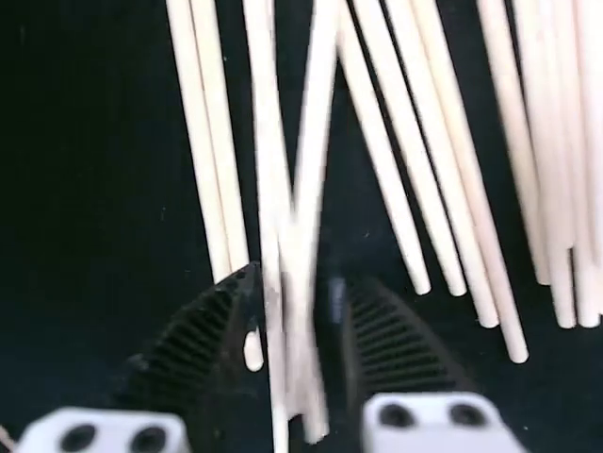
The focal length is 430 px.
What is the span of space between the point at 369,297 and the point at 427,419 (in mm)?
41

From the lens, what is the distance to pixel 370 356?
93 millimetres

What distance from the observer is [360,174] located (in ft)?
0.421

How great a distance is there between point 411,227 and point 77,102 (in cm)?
10.3

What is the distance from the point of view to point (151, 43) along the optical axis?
0.114m

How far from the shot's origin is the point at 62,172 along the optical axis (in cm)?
12.5

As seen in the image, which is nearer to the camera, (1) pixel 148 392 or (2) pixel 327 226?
(1) pixel 148 392

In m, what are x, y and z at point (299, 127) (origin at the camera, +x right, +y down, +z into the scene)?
(0.001, -0.027, 0.123)

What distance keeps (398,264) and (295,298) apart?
0.035 metres

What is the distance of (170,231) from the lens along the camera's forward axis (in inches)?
5.22

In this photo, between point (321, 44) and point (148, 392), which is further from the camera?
point (321, 44)

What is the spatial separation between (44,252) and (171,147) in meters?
0.053

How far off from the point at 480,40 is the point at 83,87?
0.109 m

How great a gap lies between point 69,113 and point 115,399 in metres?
0.079

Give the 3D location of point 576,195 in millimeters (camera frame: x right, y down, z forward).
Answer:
(85, -8, 130)

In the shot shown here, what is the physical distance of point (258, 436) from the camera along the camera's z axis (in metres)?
0.166

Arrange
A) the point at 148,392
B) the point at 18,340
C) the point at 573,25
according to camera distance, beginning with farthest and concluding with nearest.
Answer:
the point at 18,340 → the point at 573,25 → the point at 148,392

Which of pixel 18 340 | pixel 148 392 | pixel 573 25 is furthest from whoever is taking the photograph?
pixel 18 340

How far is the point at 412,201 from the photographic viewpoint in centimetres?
13.2

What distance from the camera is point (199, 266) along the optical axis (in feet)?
0.450

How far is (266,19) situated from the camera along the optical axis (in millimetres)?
112

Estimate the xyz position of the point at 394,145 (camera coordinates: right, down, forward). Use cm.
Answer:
(2.9, -2.2, 12.5)

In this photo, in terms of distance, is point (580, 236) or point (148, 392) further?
point (580, 236)
